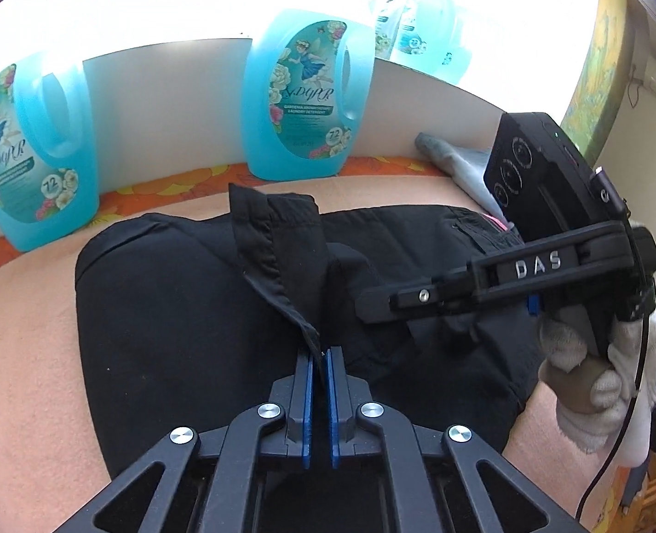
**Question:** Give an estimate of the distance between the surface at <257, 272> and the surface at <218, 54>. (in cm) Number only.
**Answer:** 30.7

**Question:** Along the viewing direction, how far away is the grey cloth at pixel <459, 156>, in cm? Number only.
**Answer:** 47.9

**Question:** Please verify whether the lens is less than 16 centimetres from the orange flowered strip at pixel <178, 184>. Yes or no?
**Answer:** no

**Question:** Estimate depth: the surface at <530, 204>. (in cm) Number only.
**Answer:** 13.4

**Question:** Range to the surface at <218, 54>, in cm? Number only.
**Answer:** 25.8

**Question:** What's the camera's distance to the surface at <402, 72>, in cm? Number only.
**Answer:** 39.8

